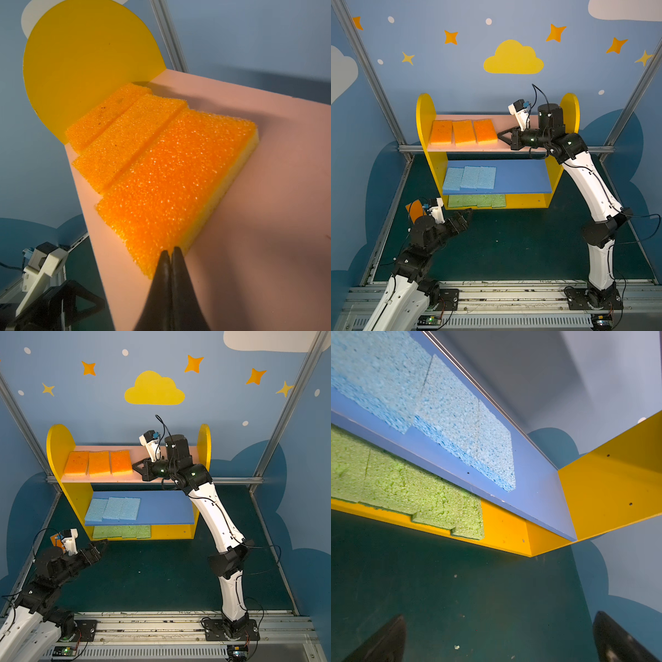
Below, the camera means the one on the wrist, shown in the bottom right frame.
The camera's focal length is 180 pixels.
How far must the arm move sideways so the gripper is aligned with the green sponges seen at 382,477? (in centimeters)
15.3 cm to the left
Find the gripper-frame vertical offset from the pointing axis to the green sponges seen at 382,477. (in centimeters)
1.8 cm up
Approach-axis distance from fingertips to the green sponges seen at 382,477, please. (in centimeters)
18.2 cm
